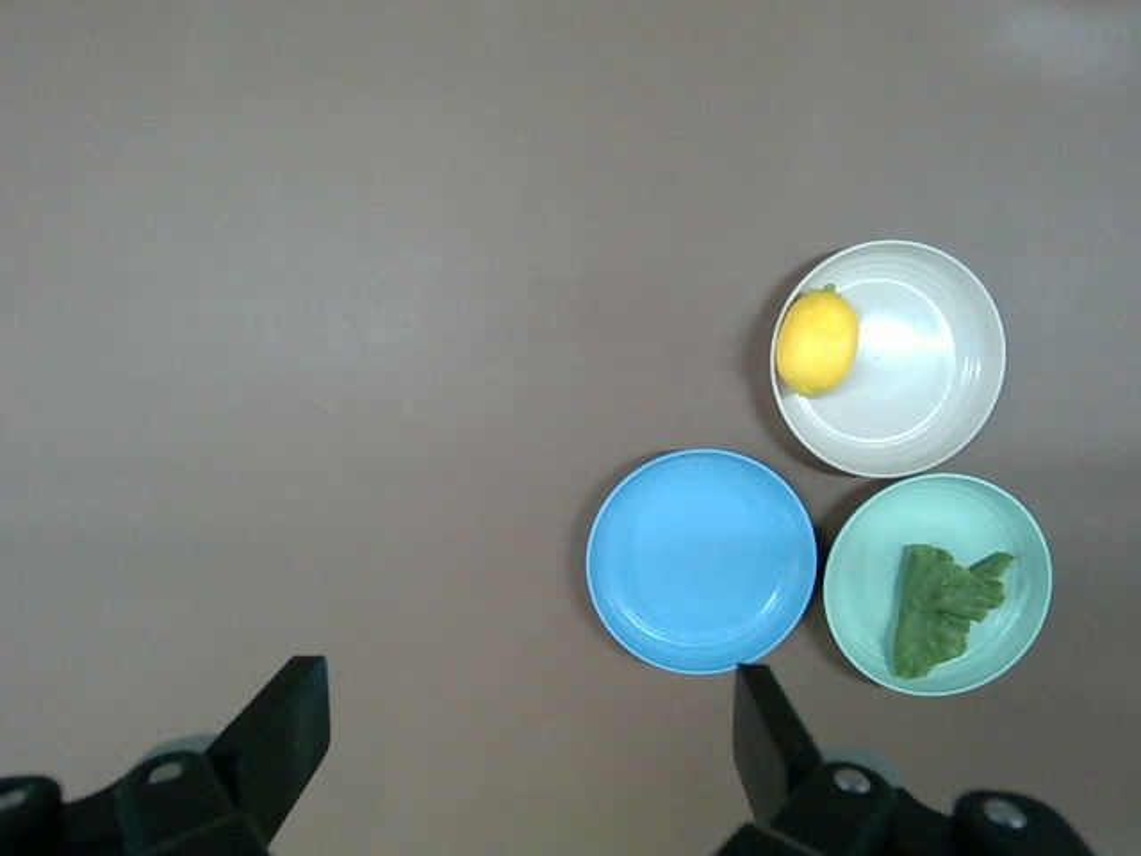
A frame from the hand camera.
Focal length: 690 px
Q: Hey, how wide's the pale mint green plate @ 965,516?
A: I'd say 19.5 cm.
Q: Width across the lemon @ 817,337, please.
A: It's about 6.0 cm across.
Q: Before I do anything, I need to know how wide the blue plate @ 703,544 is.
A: 19.7 cm wide.
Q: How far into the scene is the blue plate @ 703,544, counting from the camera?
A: I'd say 61.1 cm.
